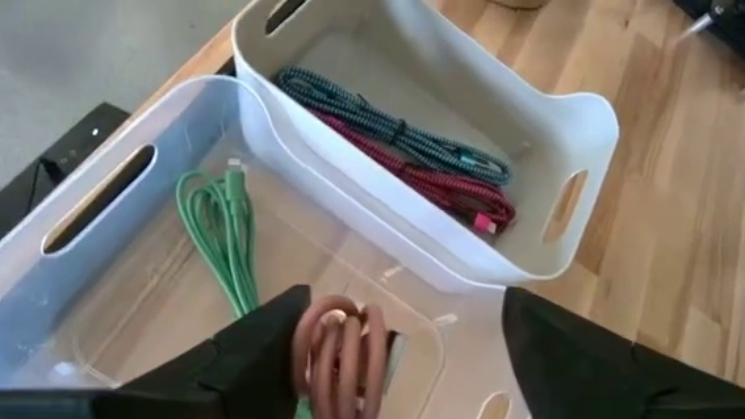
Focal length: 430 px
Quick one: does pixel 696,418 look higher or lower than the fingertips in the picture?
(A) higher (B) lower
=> (B) lower
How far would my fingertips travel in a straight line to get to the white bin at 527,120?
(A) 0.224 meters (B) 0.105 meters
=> (A) 0.224 meters
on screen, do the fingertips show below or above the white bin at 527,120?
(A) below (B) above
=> (A) below
